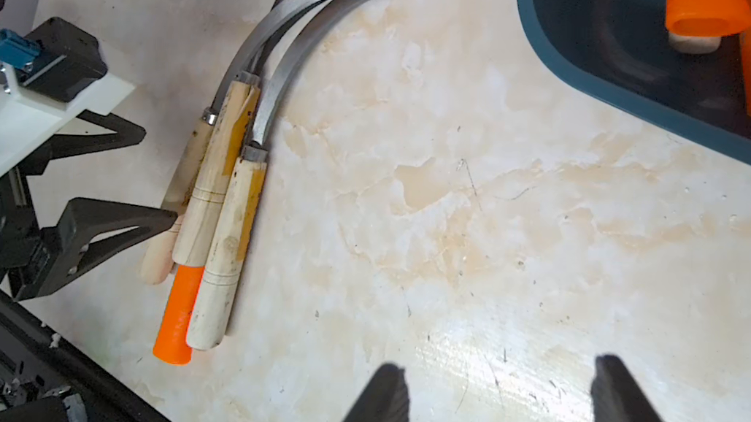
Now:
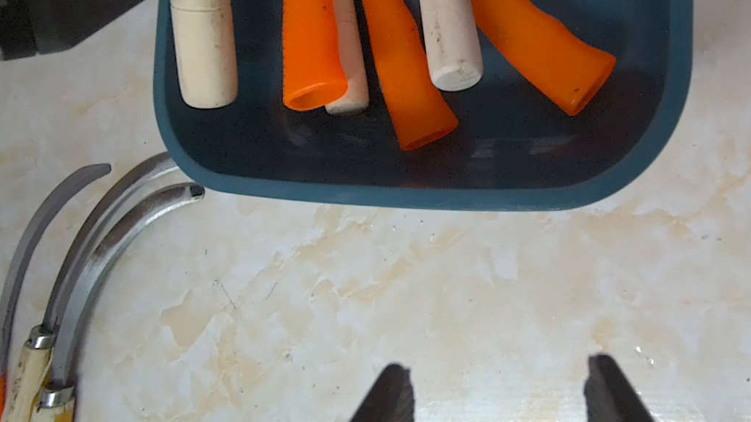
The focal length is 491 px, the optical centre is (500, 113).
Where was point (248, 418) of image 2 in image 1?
[461, 302]
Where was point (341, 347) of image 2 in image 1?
[586, 281]
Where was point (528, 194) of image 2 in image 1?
out of view
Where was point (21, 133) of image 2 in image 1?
out of view
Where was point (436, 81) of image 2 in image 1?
out of view
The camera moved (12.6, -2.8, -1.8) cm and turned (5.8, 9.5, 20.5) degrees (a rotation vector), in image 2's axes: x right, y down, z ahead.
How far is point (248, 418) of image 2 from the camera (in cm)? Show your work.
In image 1: (461, 302)
Lens distortion: small, but non-square pixels can throw off triangulation
Estimated depth ≈ 29.5 cm
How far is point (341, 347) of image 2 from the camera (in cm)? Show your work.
In image 1: (586, 281)
Lens distortion: small, but non-square pixels can throw off triangulation
Estimated depth ≈ 28.1 cm
